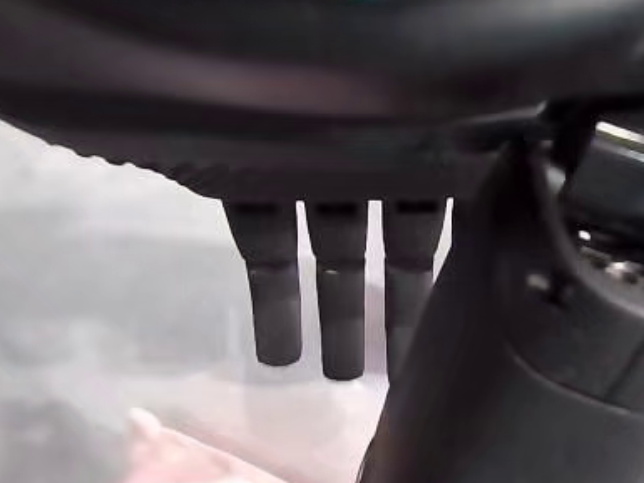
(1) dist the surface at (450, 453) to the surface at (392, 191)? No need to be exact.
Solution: 4 cm
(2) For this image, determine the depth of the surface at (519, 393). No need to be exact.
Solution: 5 cm
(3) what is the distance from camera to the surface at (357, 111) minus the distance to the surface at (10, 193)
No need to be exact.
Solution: -32 cm
